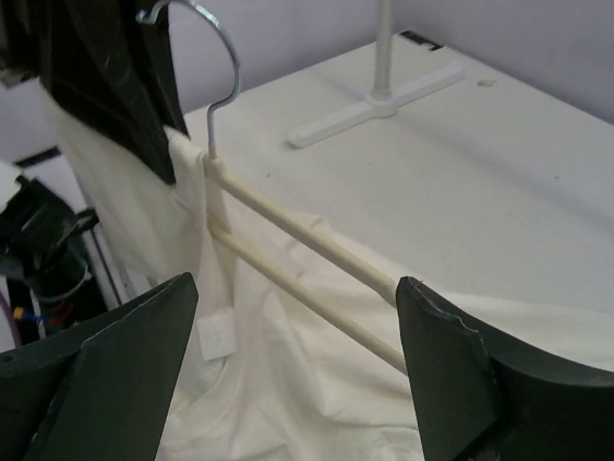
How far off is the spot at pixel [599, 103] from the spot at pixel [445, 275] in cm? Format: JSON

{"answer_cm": 43.9}

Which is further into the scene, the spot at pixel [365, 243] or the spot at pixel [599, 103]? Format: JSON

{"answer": "spot at pixel [599, 103]"}

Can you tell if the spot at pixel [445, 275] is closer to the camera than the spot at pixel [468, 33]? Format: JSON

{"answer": true}

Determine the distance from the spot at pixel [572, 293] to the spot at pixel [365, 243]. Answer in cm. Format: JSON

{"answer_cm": 23.8}

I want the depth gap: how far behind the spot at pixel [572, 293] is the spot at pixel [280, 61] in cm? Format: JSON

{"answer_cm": 40.9}

